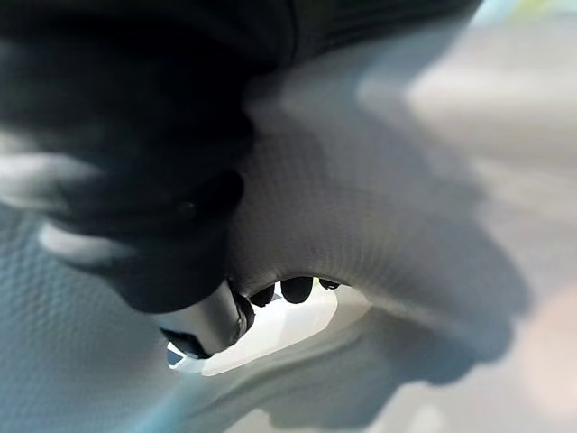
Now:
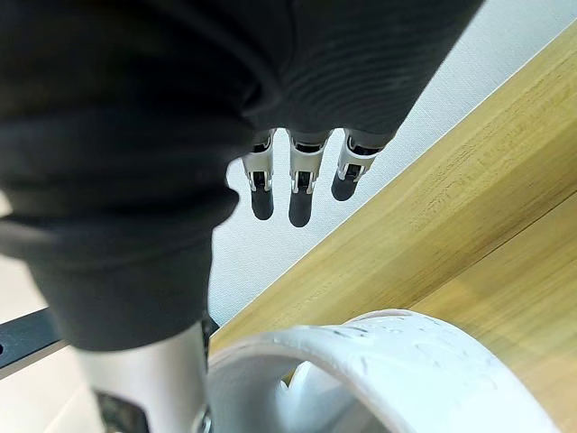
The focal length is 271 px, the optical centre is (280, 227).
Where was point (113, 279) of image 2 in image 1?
on the gripper
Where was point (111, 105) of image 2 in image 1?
on the gripper
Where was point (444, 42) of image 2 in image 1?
on the gripper
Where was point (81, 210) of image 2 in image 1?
on the gripper
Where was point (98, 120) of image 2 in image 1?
on the gripper
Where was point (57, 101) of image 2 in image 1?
on the gripper
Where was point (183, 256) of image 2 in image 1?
on the gripper
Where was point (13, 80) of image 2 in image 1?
on the gripper
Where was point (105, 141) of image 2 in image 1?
on the gripper
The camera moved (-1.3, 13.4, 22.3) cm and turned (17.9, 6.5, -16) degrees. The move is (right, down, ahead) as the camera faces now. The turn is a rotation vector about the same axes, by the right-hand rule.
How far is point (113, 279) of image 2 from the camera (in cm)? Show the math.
In image 1: it moves with the camera, so can't triangulate
Depth ≈ 5.0 cm
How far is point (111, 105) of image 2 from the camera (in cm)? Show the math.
In image 1: it moves with the camera, so can't triangulate
Depth ≈ 3.7 cm
